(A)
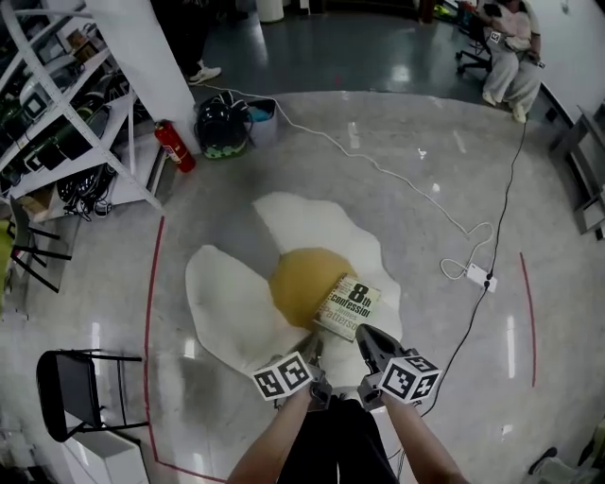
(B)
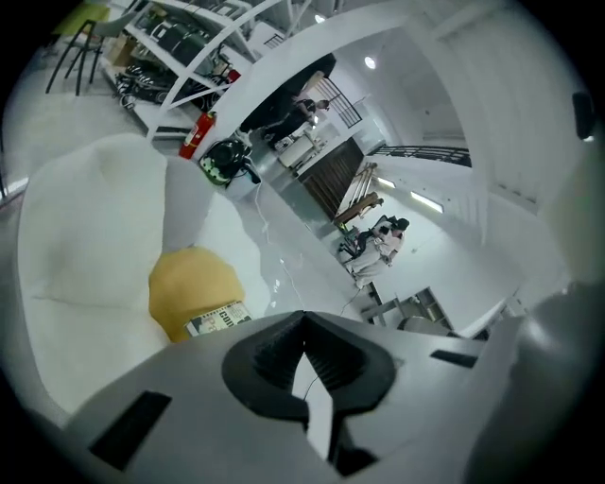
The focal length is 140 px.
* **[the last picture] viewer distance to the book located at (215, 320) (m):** 0.36
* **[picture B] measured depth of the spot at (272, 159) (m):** 2.55
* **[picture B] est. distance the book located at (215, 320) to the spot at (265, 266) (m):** 0.85
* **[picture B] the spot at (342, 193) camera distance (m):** 4.33
